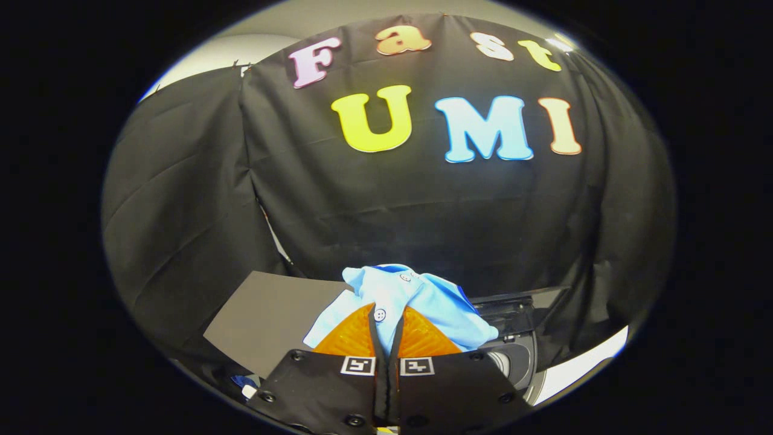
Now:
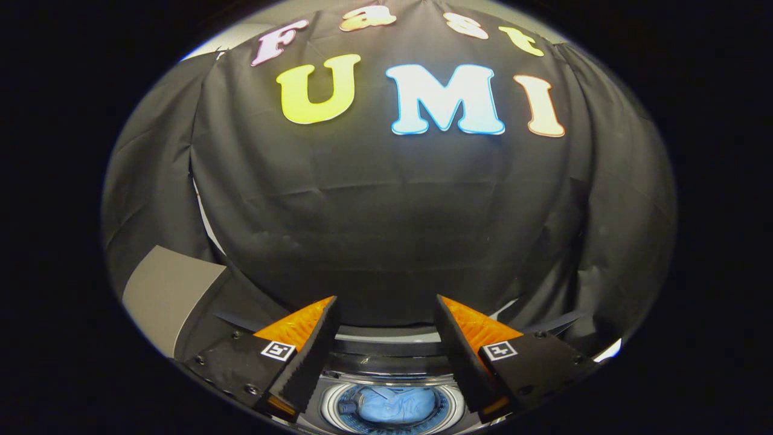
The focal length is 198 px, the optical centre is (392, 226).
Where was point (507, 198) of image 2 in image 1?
[536, 208]
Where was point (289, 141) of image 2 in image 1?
[356, 167]
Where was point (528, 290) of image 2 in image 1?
[555, 280]
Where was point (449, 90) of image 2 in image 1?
[489, 123]
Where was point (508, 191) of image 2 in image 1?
[536, 203]
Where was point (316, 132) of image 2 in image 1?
[380, 159]
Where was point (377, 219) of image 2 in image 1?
[436, 229]
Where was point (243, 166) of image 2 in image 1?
[311, 189]
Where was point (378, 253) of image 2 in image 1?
[437, 256]
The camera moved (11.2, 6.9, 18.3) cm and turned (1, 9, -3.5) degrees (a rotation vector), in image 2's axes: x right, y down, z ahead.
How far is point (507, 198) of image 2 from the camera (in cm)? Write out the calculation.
Match in image 1: (536, 208)
Lens distortion: too large to triangulate
Estimated depth ≈ 59.3 cm
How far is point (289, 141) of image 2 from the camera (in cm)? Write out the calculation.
Match in image 1: (356, 167)
Lens distortion: too large to triangulate
Estimated depth ≈ 58.4 cm
